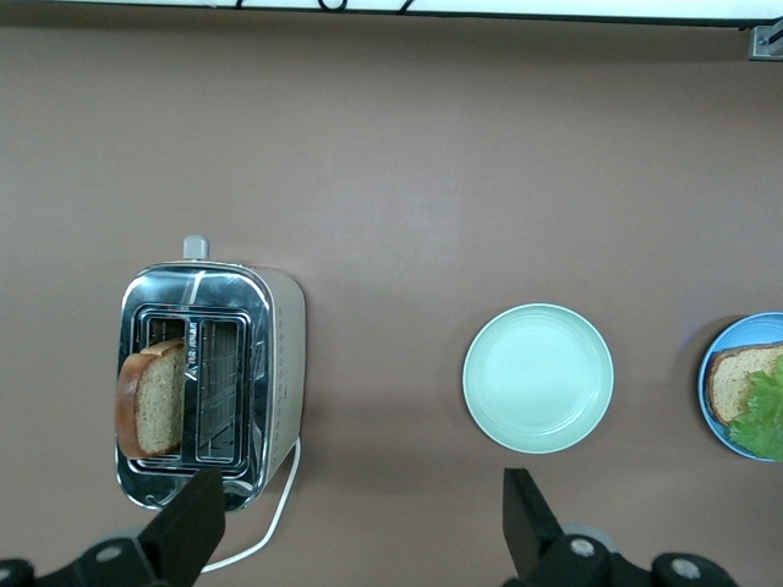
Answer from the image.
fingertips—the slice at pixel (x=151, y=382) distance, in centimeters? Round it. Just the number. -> 35
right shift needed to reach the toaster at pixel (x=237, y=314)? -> no
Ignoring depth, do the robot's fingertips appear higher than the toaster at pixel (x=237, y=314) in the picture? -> no
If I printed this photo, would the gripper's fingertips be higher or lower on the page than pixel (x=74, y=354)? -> lower
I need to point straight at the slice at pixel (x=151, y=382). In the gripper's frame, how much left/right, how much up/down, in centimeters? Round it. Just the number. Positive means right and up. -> [-22, -4]
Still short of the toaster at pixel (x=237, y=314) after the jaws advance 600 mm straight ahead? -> no
